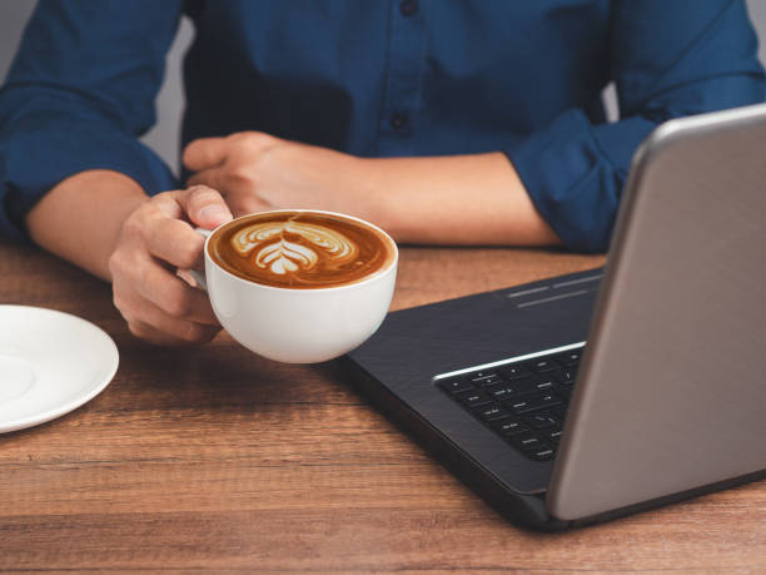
[request] Teleop here, how wide is the white ceramic coffee cup at <301, 307> so I can set the jaws?
A) 4.1 cm
B) 9.0 cm
C) 19.6 cm
[reply] B) 9.0 cm
[request] please estimate depth for the laptop keyboard at <521, 400>
A) 119.8 cm
B) 63.7 cm
C) 18.0 cm
D) 33.8 cm
[reply] B) 63.7 cm
[request] Tell me the distance between the camera and the white ceramic coffee cup at <301, 307>.
A) 105.1 cm
B) 59.8 cm
C) 184.9 cm
[reply] B) 59.8 cm
